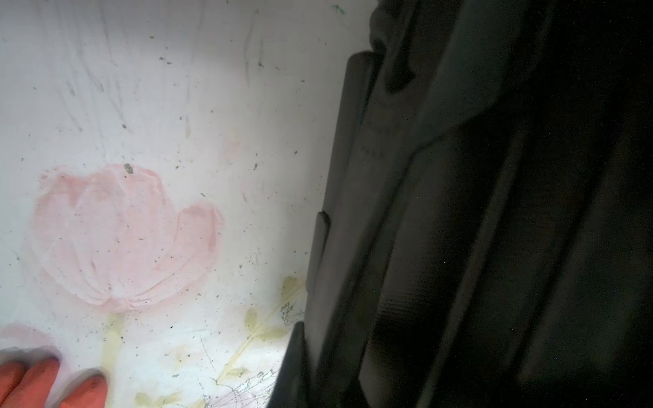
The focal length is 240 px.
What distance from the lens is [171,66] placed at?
0.460 feet

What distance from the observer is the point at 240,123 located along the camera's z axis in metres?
0.163

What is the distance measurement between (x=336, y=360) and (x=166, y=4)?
18.1 cm

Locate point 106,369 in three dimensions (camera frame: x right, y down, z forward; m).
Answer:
(-0.177, 0.125, 0.193)

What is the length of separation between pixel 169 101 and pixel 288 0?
0.094 meters

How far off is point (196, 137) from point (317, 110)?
0.084 m

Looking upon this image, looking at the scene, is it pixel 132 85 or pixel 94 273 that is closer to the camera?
pixel 132 85

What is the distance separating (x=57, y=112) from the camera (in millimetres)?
131

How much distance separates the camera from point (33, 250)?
0.149 meters

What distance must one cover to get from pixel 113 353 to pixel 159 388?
54 mm

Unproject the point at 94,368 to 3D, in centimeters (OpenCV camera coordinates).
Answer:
(-18.4, 12.1, 19.0)

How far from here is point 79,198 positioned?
148 mm

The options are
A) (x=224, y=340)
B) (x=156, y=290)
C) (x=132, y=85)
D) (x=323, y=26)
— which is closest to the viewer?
(x=132, y=85)

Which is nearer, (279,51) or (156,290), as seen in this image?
(279,51)

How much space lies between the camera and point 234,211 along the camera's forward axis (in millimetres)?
182

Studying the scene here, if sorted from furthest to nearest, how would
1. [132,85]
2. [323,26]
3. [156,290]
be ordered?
[156,290] → [323,26] → [132,85]

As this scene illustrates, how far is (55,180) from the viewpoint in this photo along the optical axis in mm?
141

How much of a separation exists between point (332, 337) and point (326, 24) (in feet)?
0.562

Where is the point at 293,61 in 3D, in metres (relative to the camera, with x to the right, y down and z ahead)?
(-0.022, -0.089, 0.160)

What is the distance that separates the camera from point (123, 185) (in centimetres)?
15.3

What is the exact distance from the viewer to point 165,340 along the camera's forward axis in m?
0.201

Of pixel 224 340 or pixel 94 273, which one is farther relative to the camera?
pixel 224 340

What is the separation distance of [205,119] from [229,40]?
0.047 meters
